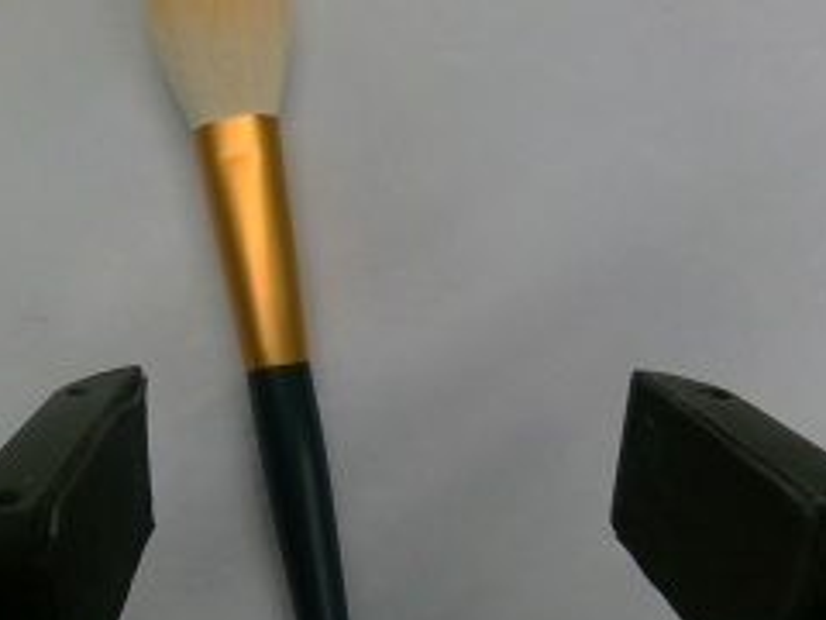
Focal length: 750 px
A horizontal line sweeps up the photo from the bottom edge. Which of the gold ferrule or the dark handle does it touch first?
The dark handle

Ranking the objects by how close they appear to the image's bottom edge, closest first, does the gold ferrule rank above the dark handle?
No

